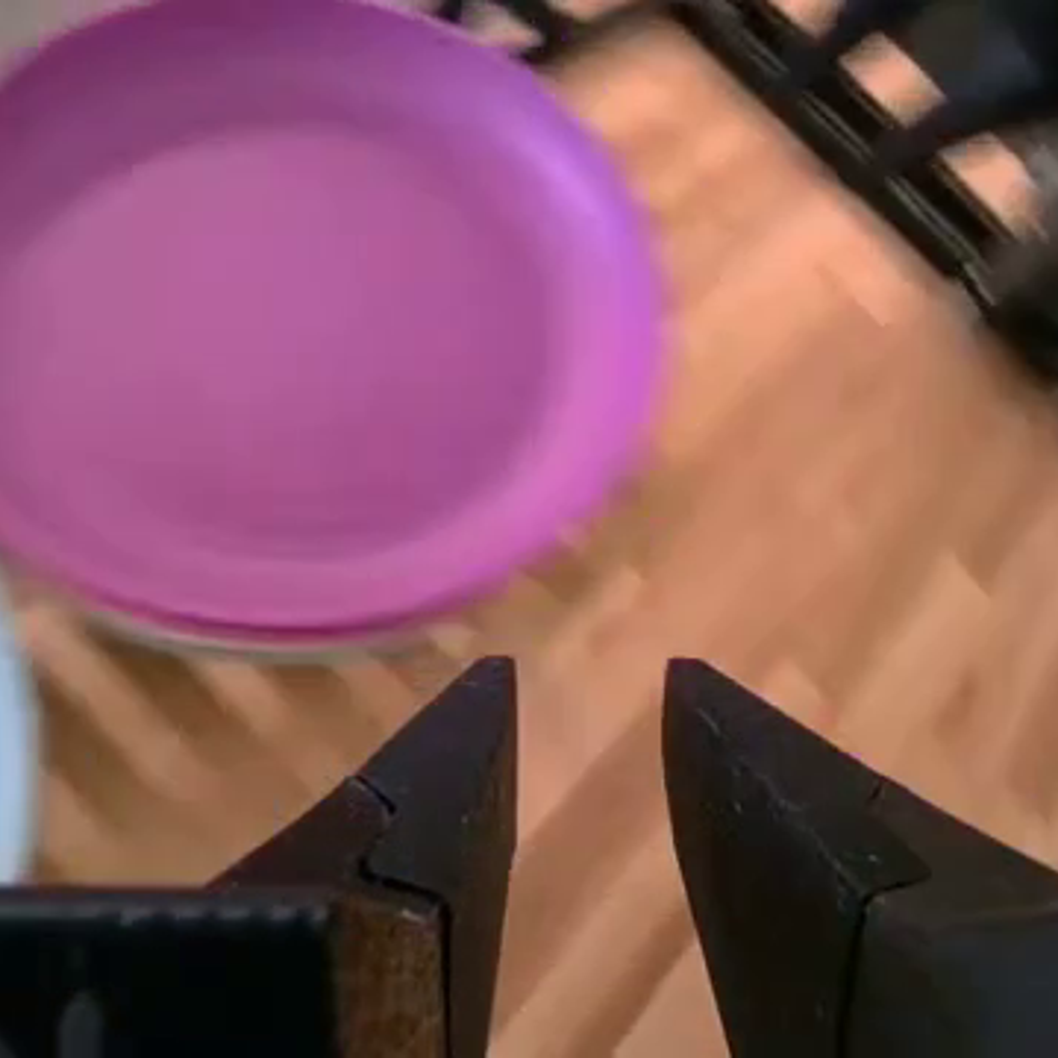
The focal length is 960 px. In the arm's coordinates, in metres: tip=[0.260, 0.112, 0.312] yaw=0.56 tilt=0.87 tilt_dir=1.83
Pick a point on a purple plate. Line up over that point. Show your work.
Purple plate: at (268, 351)
Where the gripper would land: (282, 929)
Gap right in the image ≈ -0.041 m
Gap up in the image ≈ 0.127 m
Image right, in the arm's axes = (cos(yaw), sin(yaw)) = (cos(0.56), sin(0.56)) = (0.847, 0.531)
Image up, in the arm's axes = (-sin(yaw), cos(yaw)) = (-0.531, 0.847)
Move = gap right * image right + gap up * image up = -0.041 * (0.847, 0.531) + 0.127 * (-0.531, 0.847) = (-0.102, 0.086) m
Target = tip + move = (0.260, 0.112) + (-0.102, 0.086) = (0.158, 0.198) m
Distance to move = sqrt((-0.102)^2 + 0.086^2) = 0.133 m
Lined up before the move (within 0.02 m)? 0.133 >= 0.02, so no
